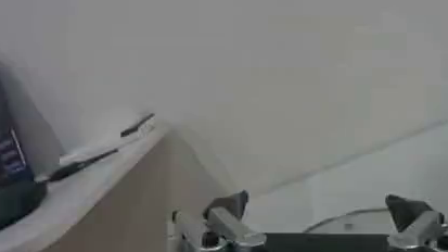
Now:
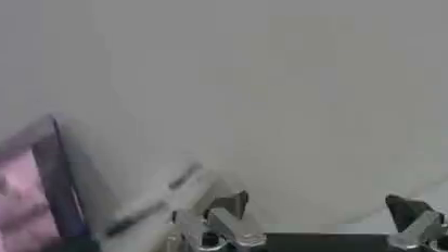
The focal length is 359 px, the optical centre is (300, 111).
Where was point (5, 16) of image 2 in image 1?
out of view
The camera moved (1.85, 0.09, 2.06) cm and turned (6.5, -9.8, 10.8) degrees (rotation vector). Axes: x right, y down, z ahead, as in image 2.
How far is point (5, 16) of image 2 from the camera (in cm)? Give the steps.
Same point in image 1: out of view, so can't triangulate
Depth ~ 68.5 cm
